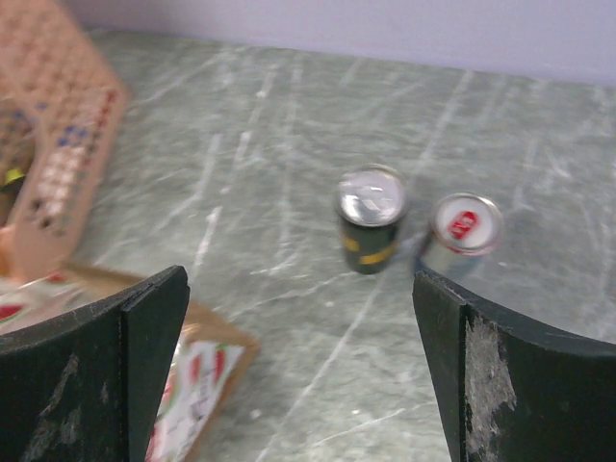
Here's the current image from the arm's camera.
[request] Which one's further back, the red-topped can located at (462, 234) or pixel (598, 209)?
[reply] Pixel (598, 209) lies farther out.
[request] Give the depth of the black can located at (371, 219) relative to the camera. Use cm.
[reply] It's 28.6 cm away.
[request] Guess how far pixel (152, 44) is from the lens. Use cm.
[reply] About 59.5 cm.
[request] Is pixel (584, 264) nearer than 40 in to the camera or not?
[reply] yes
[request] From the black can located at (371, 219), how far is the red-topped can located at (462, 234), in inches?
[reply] Looks like 2.8 in.
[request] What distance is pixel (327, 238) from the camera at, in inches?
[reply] 17.3 in, roughly.
